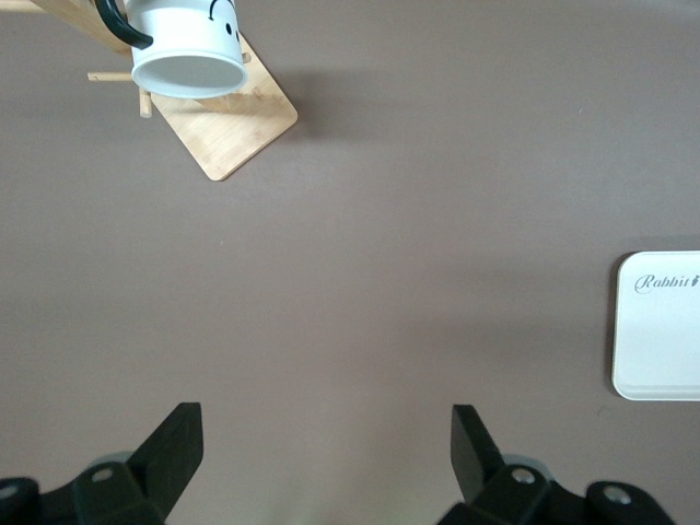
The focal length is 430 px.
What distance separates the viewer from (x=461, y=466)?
0.138m

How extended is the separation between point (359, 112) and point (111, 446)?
0.666m

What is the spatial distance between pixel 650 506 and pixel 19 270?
827mm

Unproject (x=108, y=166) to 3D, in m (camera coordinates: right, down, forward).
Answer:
(-0.370, -0.152, 0.635)

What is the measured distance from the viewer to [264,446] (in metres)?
0.677

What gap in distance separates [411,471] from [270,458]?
0.226m

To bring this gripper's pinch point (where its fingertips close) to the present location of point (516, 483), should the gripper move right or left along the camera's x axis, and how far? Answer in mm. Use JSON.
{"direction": "right", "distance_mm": 50}

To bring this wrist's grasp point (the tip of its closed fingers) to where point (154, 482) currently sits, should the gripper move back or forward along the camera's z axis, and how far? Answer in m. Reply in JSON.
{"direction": "back", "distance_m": 0.048}

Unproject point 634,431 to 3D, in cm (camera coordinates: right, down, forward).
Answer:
(42.5, 24.8, 63.4)

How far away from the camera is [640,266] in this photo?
59.7 centimetres

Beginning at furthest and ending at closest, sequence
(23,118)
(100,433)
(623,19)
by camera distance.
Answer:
(100,433) > (23,118) > (623,19)

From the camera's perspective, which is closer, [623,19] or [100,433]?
[623,19]

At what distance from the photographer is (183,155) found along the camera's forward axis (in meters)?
0.626

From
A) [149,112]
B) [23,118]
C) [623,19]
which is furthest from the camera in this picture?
[23,118]

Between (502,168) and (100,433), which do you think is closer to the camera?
(502,168)

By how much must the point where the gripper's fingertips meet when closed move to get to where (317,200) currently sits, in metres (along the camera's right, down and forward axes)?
(-0.042, -0.160, 0.458)

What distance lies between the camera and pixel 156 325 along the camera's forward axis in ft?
2.173

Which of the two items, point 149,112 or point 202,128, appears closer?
point 149,112

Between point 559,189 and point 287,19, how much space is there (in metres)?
0.454

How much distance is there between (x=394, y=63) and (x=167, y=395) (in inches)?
24.07

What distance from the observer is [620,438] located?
25.06 inches

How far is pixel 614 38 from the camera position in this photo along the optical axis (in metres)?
0.569

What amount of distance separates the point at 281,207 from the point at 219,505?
0.502 meters

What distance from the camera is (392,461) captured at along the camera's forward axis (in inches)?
26.23

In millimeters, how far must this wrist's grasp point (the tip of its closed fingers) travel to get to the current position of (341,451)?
555

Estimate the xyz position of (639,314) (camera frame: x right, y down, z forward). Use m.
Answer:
(0.414, 0.068, 0.608)

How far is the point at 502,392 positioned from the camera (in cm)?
64.0
